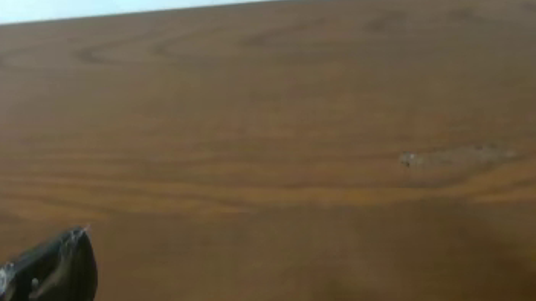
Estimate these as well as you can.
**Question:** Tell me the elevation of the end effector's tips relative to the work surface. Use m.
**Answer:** 0.165 meters.

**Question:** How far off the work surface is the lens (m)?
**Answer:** 0.247 meters.

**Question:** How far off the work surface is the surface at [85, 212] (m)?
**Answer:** 0.000 meters.

